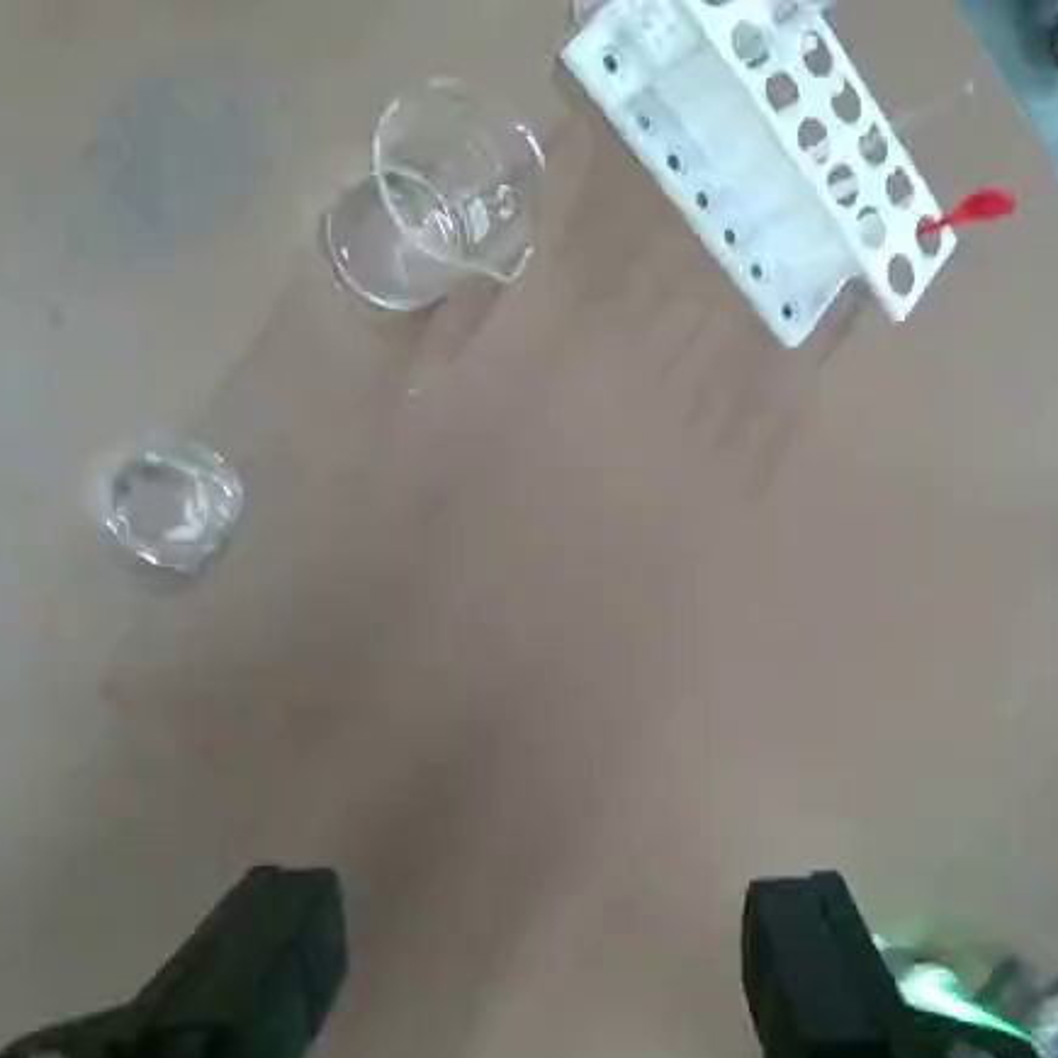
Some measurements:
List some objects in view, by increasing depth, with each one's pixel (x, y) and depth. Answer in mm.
glass beaker: [448, 195], 484 mm
white test tube rack: [757, 122], 497 mm
red dropper: [995, 203], 499 mm

